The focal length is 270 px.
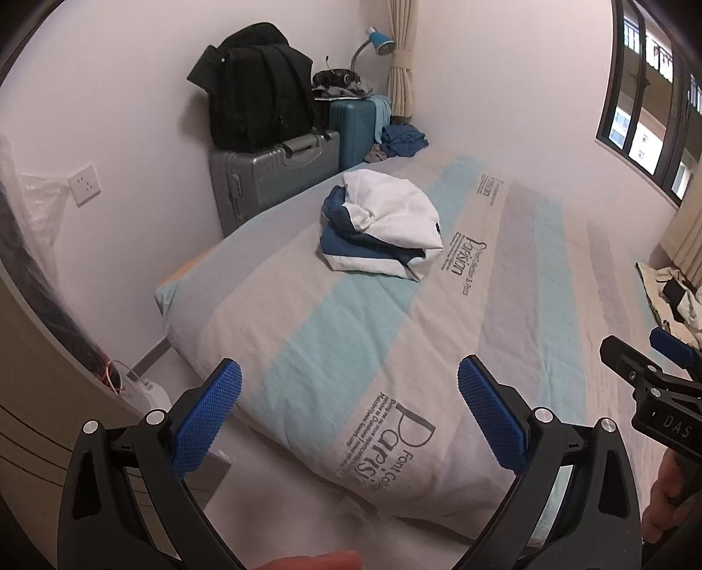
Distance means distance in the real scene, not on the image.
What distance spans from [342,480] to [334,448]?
6.7 centimetres

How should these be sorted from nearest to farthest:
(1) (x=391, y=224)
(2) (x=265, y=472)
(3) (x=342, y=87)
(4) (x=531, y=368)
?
(4) (x=531, y=368)
(1) (x=391, y=224)
(2) (x=265, y=472)
(3) (x=342, y=87)

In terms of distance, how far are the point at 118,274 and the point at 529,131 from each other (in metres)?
1.755

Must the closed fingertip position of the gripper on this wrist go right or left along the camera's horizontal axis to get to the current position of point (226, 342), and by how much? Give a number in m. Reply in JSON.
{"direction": "left", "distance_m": 0.201}

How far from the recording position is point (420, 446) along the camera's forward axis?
0.311 meters

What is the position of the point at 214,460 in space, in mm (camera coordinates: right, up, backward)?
(-384, -491, -591)

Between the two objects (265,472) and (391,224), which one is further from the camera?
(265,472)

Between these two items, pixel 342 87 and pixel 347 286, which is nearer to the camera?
pixel 347 286

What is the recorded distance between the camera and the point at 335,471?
1.094ft

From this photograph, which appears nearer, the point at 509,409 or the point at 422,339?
the point at 509,409

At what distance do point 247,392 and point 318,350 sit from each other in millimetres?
133

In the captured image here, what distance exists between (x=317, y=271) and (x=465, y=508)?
1.613ft

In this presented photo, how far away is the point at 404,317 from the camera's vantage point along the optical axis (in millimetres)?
468

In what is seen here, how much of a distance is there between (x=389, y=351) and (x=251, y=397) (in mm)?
228

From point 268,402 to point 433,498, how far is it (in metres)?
0.283

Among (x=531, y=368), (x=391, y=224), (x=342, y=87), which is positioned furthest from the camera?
(x=342, y=87)

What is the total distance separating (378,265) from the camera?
1.764ft

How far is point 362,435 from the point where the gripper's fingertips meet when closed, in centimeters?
25.6

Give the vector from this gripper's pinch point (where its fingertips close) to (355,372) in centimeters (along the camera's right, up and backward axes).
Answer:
(1.0, -8.7, -25.3)

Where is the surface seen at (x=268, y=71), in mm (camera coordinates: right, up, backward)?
(-242, 655, -593)

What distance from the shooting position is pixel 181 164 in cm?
70.8

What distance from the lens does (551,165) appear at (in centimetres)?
91.3

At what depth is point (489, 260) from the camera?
0.617m

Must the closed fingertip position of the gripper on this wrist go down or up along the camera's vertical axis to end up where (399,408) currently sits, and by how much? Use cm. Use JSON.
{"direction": "down", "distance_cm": 13.1}

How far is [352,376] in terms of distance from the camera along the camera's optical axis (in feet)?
1.243

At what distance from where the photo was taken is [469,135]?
3.553ft

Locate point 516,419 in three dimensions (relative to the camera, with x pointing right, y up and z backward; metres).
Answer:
(0.055, -0.043, -0.069)
